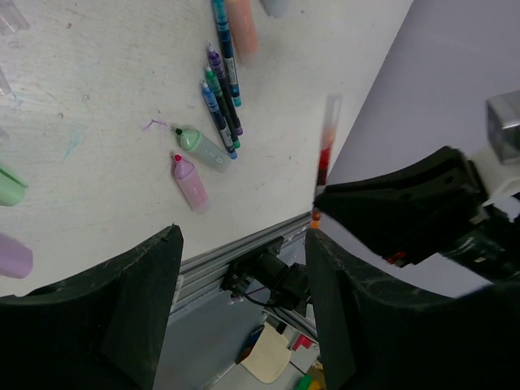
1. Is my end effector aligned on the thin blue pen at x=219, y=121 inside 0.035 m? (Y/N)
N
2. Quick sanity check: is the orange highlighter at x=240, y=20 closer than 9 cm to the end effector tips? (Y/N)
N
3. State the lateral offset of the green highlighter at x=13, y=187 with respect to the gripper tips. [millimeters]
left: 139 mm
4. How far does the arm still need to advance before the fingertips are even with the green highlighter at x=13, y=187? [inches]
~1.6 in
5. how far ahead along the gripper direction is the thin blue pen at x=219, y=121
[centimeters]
~19.1 cm
